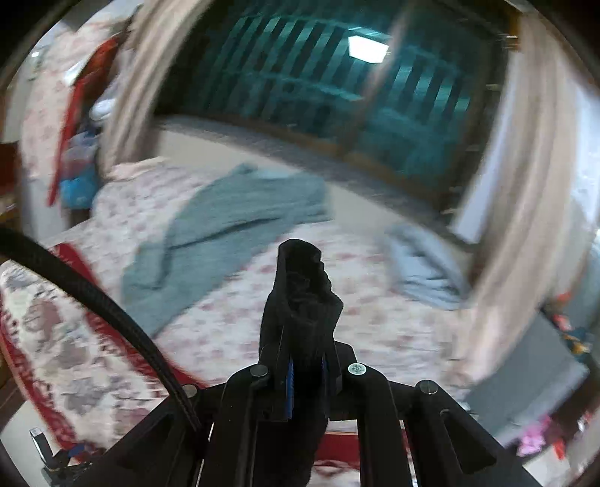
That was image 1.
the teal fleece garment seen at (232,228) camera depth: 598 mm.
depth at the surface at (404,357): 602 mm.
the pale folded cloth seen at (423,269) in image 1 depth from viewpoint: 593 mm.
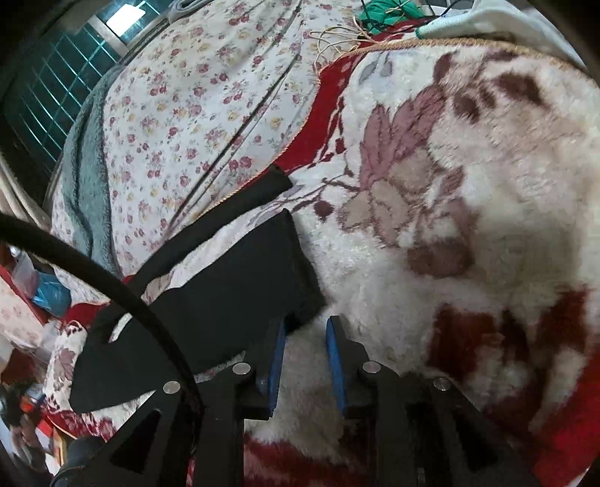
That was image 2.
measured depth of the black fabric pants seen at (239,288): 158 mm.
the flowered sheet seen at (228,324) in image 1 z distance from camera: 638 mm.
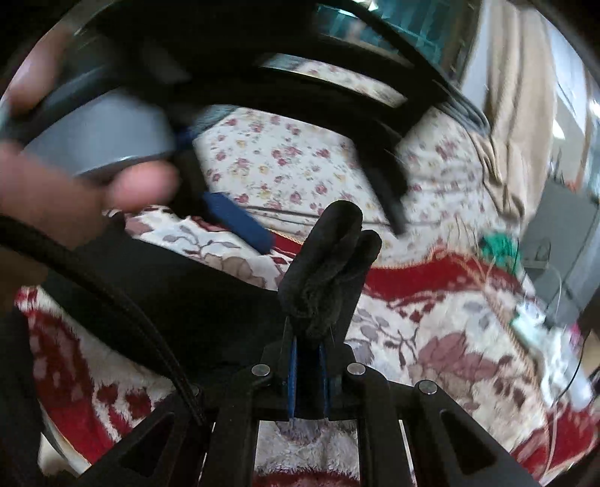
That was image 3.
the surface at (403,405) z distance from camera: 60 mm.
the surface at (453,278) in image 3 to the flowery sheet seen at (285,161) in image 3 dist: 429 mm.
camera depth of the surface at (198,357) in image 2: 143 mm.
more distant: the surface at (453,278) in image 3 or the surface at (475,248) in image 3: The surface at (475,248) in image 3.
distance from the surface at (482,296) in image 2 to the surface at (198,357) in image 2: 171 mm.
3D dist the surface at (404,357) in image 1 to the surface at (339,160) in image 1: 775 mm.
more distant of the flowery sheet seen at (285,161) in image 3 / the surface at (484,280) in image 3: The flowery sheet seen at (285,161) in image 3.
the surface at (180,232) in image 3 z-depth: 317 mm.
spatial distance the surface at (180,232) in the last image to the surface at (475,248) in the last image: 654 mm.
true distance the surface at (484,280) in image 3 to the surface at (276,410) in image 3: 460 mm.
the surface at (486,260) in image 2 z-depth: 74 mm.
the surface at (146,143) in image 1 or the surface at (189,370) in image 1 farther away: The surface at (146,143) in image 1.
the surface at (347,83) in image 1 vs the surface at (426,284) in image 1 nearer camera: The surface at (426,284) in image 1.
